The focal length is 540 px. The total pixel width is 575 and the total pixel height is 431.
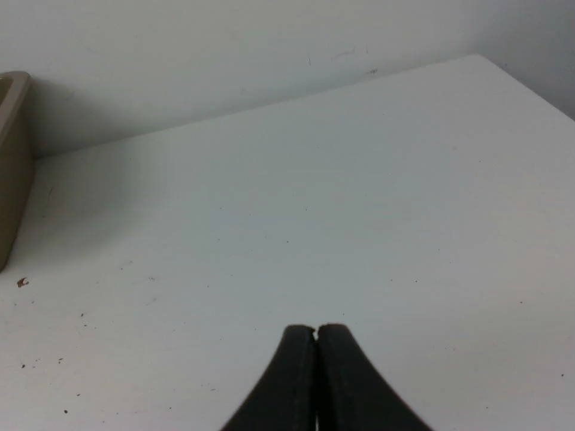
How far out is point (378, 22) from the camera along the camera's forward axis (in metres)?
0.58

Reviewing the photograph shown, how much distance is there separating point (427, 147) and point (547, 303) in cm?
19.8

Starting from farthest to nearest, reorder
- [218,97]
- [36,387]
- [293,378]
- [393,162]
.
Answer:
[218,97], [393,162], [36,387], [293,378]

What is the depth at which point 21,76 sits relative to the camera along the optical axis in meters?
0.53

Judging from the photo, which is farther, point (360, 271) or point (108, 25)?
point (108, 25)

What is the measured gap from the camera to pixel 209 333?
34.5 cm

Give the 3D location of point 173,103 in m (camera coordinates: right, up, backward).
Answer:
(-0.124, 0.122, -0.599)

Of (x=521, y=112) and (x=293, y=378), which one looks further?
(x=521, y=112)

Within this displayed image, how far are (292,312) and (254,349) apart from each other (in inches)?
1.39

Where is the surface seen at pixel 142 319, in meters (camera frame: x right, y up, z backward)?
(-0.097, -0.070, -0.364)

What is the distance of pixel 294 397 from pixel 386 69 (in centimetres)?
57.5

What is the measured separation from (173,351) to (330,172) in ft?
0.70

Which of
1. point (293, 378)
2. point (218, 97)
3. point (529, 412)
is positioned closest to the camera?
point (293, 378)

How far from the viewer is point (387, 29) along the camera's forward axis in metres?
0.59

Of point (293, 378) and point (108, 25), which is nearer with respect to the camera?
point (293, 378)

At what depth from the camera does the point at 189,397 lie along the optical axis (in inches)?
12.11

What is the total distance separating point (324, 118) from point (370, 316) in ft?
0.90

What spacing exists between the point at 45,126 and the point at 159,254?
268 millimetres

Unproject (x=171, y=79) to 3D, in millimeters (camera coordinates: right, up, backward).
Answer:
(-123, 144, -583)

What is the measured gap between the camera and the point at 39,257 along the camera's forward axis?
44.3 centimetres

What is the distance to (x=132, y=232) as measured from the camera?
17.65 inches

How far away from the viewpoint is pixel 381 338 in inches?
12.55

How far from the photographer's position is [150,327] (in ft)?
1.17
